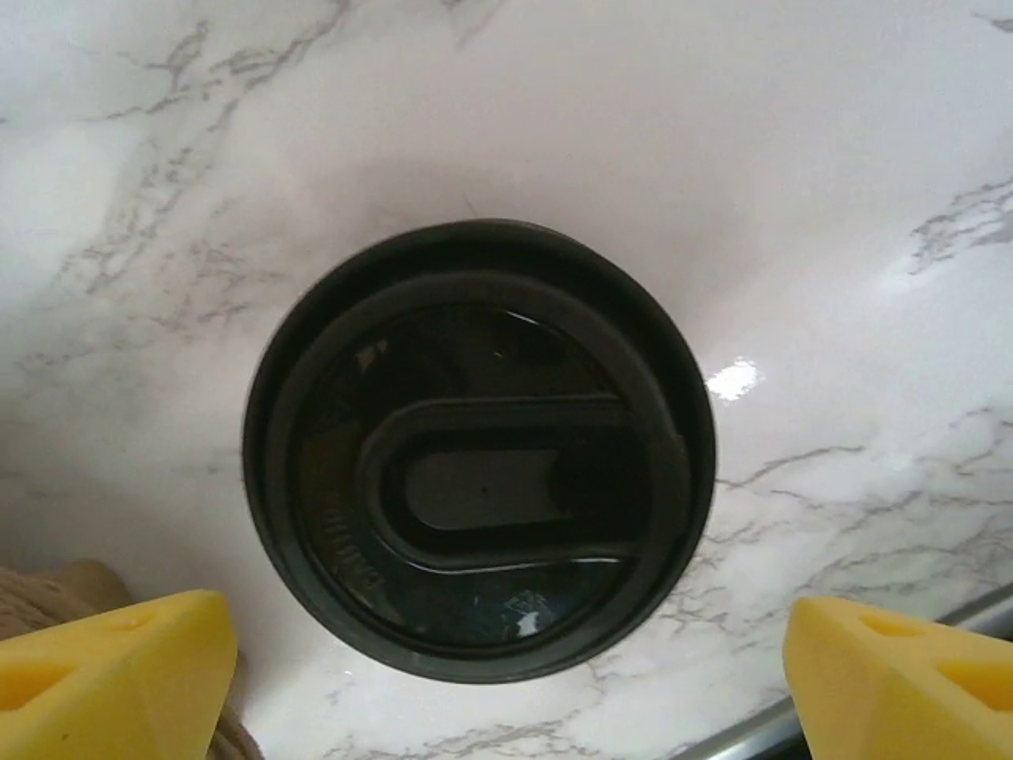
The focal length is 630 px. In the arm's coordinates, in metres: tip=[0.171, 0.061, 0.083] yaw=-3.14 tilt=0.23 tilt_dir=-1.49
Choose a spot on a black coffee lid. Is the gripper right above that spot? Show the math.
Black coffee lid: pixel (477, 450)
Where the gripper would land: (512, 529)
Gap right in the picture ≈ -0.007 m
Gap up in the picture ≈ 0.016 m
Picture right, in the arm's axes = (cos(yaw), sin(yaw)) = (cos(-3.14), sin(-3.14)) = (-1.000, -0.002)
Picture up, in the arm's axes = (-sin(yaw), cos(yaw)) = (0.002, -1.000)
Move = gap right · picture right + gap up · picture up = -0.007 · (-1.000, -0.002) + 0.016 · (0.002, -1.000) = (0.007, -0.016) m
Target = tip + move = (0.171, 0.061) + (0.007, -0.016) = (0.178, 0.045) m
Distance to move = √(0.007² + (-0.016)²) = 0.017 m
Lined up (within 0.02 m)? 0.017 < 0.02, so yes
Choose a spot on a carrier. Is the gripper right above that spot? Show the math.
Carrier: pixel (48, 594)
Where the gripper would land: (512, 529)
Gap right in the picture ≈ -0.098 m
Gap up in the picture ≈ -0.017 m
Picture right, in the arm's axes = (cos(yaw), sin(yaw)) = (cos(-3.14), sin(-3.14)) = (-1.000, -0.002)
Picture up, in the arm's axes = (-sin(yaw), cos(yaw)) = (0.002, -1.000)
Move = gap right · picture right + gap up · picture up = -0.098 · (-1.000, -0.002) + (-0.017) · (0.002, -1.000) = (0.098, 0.017) m
Target = tip + move = (0.171, 0.061) + (0.098, 0.017) = (0.269, 0.078) m
Distance to move = √(0.098² + 0.017²) = 0.099 m
Lined up (within 0.02 m)? 0.099 ≥ 0.02, so no
